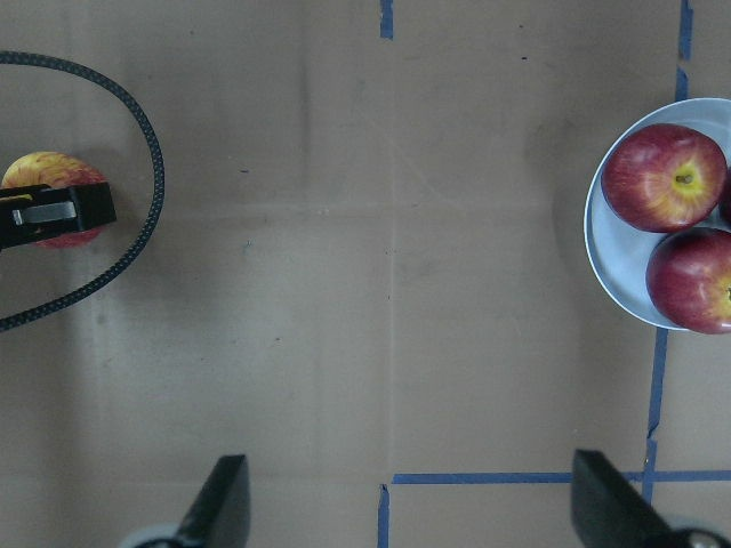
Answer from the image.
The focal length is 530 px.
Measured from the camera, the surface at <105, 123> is 42 cm away.
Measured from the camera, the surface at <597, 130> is 43 cm away.
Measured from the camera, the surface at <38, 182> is 37 cm away.
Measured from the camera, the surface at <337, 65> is 42 cm away.
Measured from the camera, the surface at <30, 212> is 31 cm away.
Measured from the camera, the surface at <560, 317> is 45 cm away.
